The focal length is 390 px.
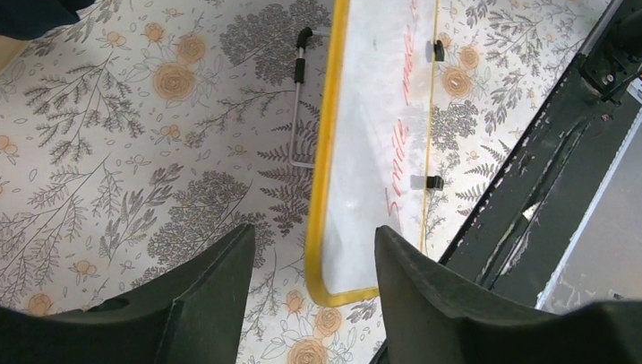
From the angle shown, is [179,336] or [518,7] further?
[518,7]

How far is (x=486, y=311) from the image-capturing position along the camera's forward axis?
0.228 feet

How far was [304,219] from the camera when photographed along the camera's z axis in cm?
39.3

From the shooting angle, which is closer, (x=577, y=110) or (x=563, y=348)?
(x=563, y=348)

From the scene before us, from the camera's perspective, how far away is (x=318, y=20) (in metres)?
0.437

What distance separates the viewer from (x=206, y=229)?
36.7 centimetres

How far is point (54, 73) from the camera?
35.7 cm

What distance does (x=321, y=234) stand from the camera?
0.152 meters

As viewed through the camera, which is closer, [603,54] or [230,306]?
[230,306]

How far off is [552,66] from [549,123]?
0.276 feet

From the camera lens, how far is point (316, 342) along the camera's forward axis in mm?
375

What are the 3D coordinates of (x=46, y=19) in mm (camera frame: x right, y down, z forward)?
(-178, -105, 246)

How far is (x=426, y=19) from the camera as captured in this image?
0.400 metres

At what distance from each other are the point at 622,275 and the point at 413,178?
336 millimetres

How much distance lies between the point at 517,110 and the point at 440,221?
0.608 feet

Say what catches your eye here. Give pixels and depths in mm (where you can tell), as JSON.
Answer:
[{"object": "thin metal wire stand", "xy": [297, 98]}, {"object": "board", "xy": [373, 143], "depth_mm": 215}]

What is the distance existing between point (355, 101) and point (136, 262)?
27.1 centimetres

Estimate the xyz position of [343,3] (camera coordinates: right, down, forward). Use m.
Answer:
(0.010, -0.077, 0.166)
